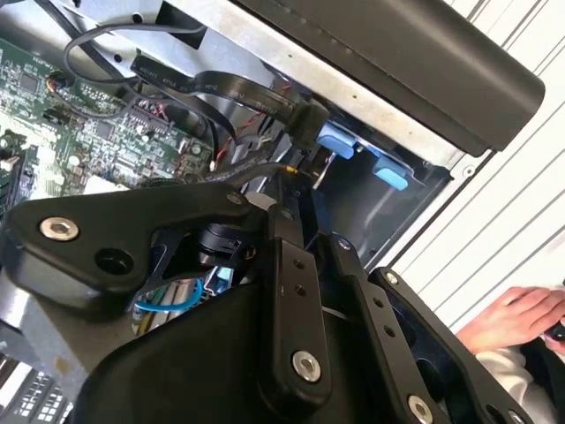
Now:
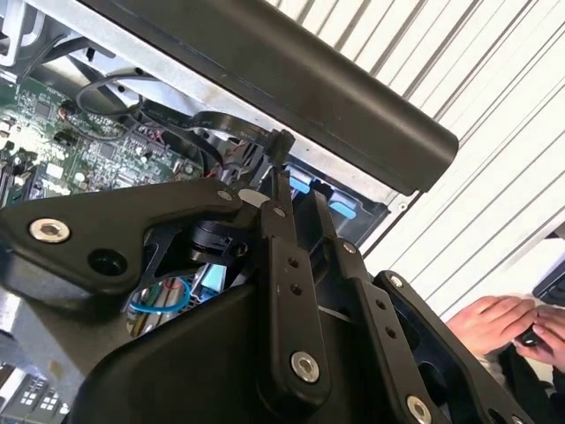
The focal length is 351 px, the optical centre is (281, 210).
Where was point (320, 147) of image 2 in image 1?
[370, 94]
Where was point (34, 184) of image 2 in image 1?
[24, 170]
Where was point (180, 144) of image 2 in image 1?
[186, 121]
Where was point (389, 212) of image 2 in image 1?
[452, 179]
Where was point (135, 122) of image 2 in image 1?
[135, 95]
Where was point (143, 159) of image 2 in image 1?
[145, 138]
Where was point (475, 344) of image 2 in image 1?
[501, 339]
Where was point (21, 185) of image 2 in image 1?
[8, 171]
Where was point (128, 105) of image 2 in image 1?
[126, 76]
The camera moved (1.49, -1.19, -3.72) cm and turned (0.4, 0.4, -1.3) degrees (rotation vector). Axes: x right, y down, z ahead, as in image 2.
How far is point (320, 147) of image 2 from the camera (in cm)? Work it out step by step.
Match in image 1: (370, 94)
Lens distortion: small
Without the rotation = (370, 94) rotated by (-0.4, -0.4, 1.3) degrees = (370, 99)
Parallax in x = 370 - 320 = 50 px
Pixels from centre = 370 - 281 = 89 px
Depth = (focal length * move right - pixels from centre * move ahead) / parallax = (351 * 1.49 - 89 * (-3.72)) / 50 = (522.99 - (-331.08)) / 50 = 854.07 / 50 = 17.1 cm
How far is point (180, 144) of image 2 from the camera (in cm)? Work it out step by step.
Match in image 1: (186, 121)
Lens distortion: small
Without the rotation = (186, 121) rotated by (-0.4, -0.4, 1.3) degrees = (186, 121)
Parallax in y = 121 - 144 = -23 px
Pixels from centre = 121 - 210 = -89 px
Depth = (focal length * move down - pixels from centre * move ahead) / parallax = (351 * (-1.19) - (-89) * (-3.72)) / (-23) = (-417.69 - 331.08) / (-23) = -748.77 / (-23) = 32.6 cm
